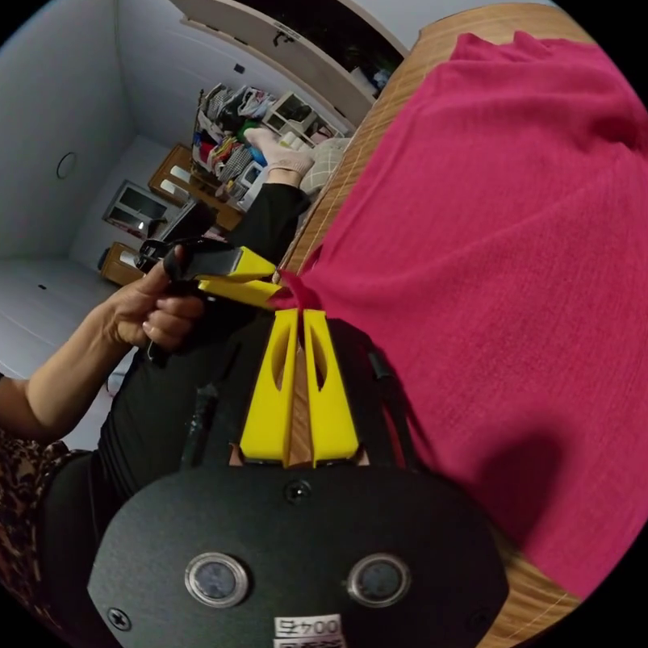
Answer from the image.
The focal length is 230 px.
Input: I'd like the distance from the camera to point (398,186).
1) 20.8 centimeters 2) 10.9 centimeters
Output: 1
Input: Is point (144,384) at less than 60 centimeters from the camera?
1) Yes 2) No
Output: 1
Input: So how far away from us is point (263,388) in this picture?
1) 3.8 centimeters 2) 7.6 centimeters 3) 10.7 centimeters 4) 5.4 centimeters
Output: 2
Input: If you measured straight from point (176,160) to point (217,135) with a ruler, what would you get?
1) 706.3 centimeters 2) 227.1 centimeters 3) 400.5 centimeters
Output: 2
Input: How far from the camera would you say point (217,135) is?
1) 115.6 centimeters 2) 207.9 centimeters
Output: 2
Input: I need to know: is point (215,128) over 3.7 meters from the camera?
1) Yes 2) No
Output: 2
